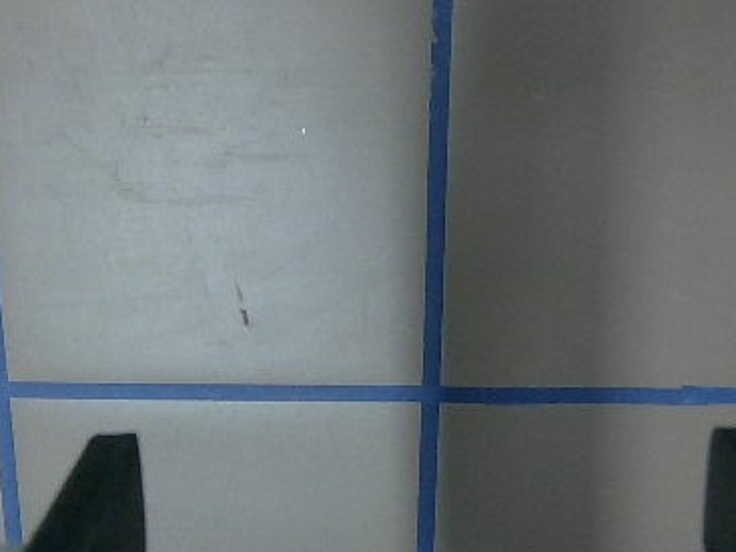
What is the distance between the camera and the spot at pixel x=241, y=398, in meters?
Roughly 0.526 meters from the viewpoint.
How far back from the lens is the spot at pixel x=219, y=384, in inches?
Looks like 20.6 inches.
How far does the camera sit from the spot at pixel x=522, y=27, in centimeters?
46.2 centimeters from the camera.
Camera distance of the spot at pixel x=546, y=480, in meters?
Looks like 0.540 meters.
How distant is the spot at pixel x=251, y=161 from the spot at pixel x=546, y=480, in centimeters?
They're about 24.4 centimeters apart.
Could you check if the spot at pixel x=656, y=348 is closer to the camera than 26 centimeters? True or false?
false
